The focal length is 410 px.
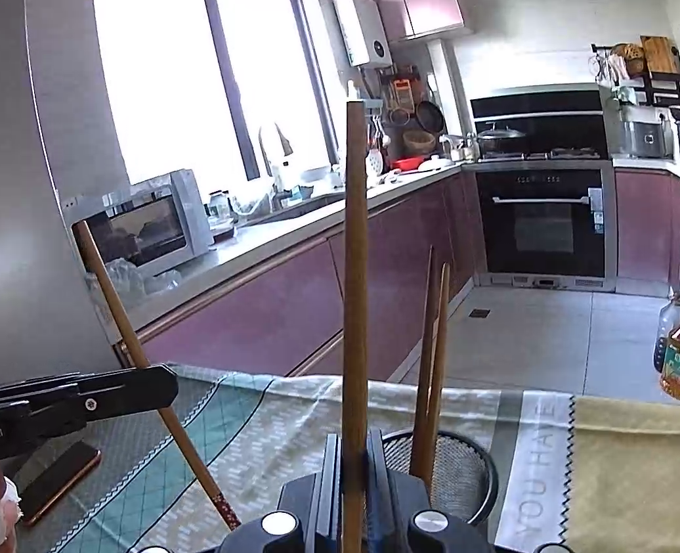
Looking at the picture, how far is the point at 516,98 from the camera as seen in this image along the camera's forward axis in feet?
7.604

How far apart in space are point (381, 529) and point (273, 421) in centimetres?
38.0

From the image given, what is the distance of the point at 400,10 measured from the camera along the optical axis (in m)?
2.353

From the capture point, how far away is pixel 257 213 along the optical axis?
1652 mm

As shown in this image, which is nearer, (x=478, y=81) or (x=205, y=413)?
(x=205, y=413)

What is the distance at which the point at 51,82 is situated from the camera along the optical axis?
100.4cm

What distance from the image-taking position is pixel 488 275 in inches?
97.04

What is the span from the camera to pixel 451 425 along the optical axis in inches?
13.81

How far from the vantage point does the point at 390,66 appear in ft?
8.328

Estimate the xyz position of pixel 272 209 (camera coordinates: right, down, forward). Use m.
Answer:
(-0.289, -0.297, 1.724)

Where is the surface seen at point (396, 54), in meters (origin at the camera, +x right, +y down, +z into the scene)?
(0.402, -1.680, 2.668)

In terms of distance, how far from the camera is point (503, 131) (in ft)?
7.515

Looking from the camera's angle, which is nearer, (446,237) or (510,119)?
(446,237)

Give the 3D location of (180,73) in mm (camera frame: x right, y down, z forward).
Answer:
(-708, -947, 1568)

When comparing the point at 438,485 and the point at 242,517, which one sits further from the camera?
the point at 242,517

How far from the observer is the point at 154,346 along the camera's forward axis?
0.770 metres

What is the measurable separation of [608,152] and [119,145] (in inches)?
103.04

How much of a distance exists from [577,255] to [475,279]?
69.0cm

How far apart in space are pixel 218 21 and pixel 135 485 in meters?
2.104

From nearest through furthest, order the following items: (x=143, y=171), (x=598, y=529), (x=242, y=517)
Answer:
(x=598, y=529), (x=242, y=517), (x=143, y=171)

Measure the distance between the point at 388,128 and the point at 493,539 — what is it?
2.667 m

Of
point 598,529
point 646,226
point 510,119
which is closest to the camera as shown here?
point 598,529

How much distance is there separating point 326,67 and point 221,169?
42.39 inches
